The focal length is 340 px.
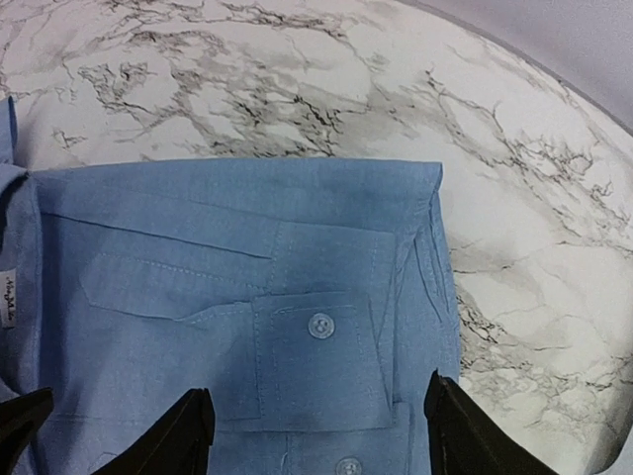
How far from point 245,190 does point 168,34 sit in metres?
0.15

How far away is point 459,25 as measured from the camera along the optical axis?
21.9 cm

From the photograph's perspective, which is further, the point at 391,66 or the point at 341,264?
the point at 391,66

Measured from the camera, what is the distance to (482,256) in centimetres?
17.1

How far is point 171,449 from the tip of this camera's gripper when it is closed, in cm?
4.4

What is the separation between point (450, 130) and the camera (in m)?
0.19

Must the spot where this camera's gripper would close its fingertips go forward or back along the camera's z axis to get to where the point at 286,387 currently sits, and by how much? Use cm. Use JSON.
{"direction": "forward", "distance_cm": 4.8}

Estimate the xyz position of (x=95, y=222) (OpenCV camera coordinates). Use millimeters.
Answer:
(-120, -7, 167)

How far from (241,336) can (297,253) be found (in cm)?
4.8

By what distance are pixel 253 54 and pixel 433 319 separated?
19.3 centimetres

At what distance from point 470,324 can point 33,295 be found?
22.9cm

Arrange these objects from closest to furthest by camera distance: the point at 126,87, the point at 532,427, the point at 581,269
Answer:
the point at 532,427
the point at 581,269
the point at 126,87

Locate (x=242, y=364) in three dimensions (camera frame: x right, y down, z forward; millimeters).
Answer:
(-29, 58, 143)

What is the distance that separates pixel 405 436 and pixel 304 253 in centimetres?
10.6

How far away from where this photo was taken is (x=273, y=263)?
0.17 metres

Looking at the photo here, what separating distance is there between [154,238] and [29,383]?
10.6 cm

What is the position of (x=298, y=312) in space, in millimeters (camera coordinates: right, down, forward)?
(-5, 35, 153)

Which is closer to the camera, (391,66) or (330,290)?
(330,290)

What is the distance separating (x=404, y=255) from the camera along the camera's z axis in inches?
6.61

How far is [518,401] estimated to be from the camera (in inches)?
5.88

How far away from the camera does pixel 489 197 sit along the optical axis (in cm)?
18.0

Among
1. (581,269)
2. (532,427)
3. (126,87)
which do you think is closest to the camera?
(532,427)

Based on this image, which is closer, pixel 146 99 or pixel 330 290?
pixel 330 290

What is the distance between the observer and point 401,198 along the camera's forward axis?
0.548 ft

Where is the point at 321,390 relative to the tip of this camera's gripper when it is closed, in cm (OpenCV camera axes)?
(0.5, 1.8, 4.9)

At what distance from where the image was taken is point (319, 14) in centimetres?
21.4

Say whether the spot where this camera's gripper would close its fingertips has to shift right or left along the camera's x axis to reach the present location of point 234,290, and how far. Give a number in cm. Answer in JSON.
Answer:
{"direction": "left", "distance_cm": 3.7}
